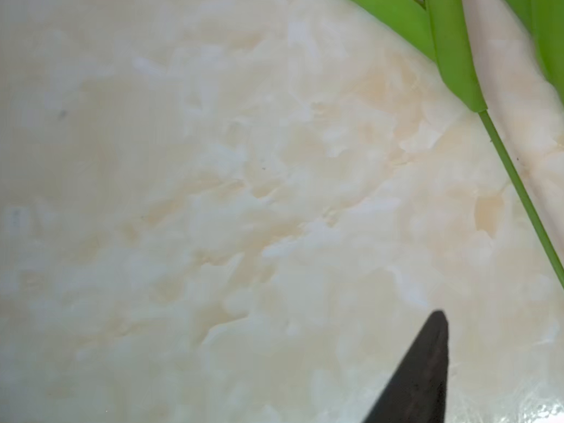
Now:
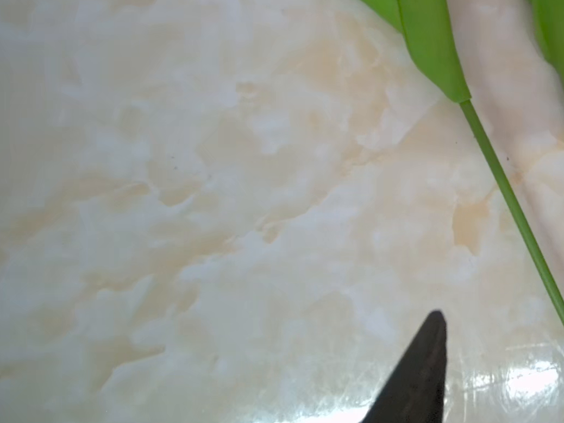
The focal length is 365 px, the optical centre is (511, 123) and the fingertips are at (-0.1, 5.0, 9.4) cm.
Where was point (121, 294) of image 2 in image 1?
[219, 267]
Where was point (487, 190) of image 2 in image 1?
[501, 184]
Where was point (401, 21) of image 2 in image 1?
[435, 53]
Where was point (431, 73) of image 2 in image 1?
[457, 90]
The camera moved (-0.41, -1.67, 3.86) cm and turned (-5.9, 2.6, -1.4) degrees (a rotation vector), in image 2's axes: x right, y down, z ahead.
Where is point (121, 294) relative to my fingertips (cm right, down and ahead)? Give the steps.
Same point in image 1: (219, 267)
Lens distortion: small
With the camera's turn undone = (219, 267) rotated by (5.9, -2.6, 1.4) degrees = (198, 222)
Shift in x = 198 - 121 = 77 px
Pixels from centre = 198 - 511 = -313 px
Depth = (focal length * move right - pixels from centre * move ahead) / shift = (365 * (-0.41) - (-313) * 3.86) / 77 = (-149.65 - (-1208.18)) / 77 = 1058.53 / 77 = 13.7 cm
Right of the camera ≈ -14.6 cm
Down from the camera ≈ 6.0 cm
From the fingertips = (right, down, depth) - fingertips = (-14.6, 6.0, 13.7) - (-0.1, 5.0, 9.4) = (-14.5, 1.0, 4.3) cm
If I closed now, would that point be between the fingertips? no
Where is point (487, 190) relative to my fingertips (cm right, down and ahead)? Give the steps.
Same point in image 1: (501, 184)
Lens distortion: small
With the camera's turn undone = (501, 184) rotated by (5.9, -2.6, 1.4) degrees = (484, 146)
Shift in y = 146 - 190 = -44 px
Pixels from centre = 146 - 123 = 23 px
Depth = (focal length * move down - pixels from centre * move ahead) / shift = (365 * (-1.67) - 23 * 3.86) / (-44) = (-609.55 - 88.78) / (-44) = -698.33 / (-44) = 15.9 cm
Right of the camera ≈ -1.0 cm
Down from the camera ≈ 2.7 cm
From the fingertips = (right, down, depth) - fingertips = (-1.0, 2.7, 15.9) - (-0.1, 5.0, 9.4) = (-0.9, -2.3, 6.5) cm
If I closed now, would that point be between the fingertips? no
